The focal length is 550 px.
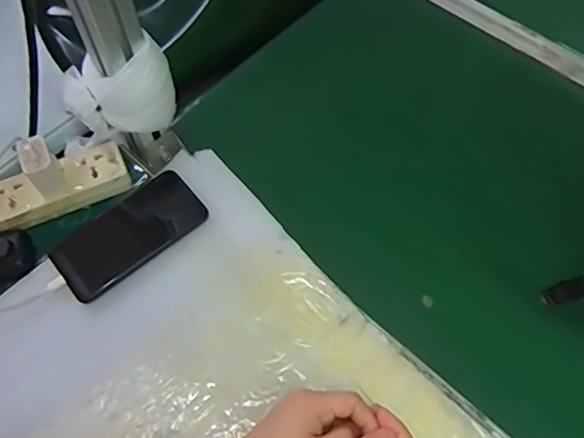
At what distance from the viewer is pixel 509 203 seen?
0.77 m

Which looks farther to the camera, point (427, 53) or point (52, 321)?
point (427, 53)

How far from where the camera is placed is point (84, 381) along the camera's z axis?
501mm

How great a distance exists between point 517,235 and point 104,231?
0.56 m

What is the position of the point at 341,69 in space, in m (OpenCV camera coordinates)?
(0.064, -0.195, 0.718)

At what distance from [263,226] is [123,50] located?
0.22 m

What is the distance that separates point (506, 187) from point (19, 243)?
0.62m

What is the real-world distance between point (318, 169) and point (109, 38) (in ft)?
1.26

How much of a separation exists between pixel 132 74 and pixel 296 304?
10.31 inches

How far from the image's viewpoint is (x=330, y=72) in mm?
717

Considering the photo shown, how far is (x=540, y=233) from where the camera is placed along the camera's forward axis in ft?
2.51

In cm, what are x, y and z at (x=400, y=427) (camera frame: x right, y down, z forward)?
(8.3, 16.0, 42.5)

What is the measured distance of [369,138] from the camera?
0.77 meters

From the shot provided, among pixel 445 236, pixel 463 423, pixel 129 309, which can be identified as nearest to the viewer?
pixel 463 423

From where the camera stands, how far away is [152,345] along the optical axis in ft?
1.70

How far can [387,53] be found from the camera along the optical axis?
0.72 metres

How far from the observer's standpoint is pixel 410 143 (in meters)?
0.78

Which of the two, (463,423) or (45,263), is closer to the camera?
(463,423)

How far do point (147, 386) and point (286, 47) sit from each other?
440 millimetres

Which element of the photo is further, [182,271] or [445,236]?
[445,236]

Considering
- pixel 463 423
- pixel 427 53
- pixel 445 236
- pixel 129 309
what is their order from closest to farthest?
pixel 463 423 < pixel 129 309 < pixel 427 53 < pixel 445 236

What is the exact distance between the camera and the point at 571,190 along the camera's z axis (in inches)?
29.05

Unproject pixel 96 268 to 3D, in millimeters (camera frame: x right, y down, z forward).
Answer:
(-254, 64, 695)
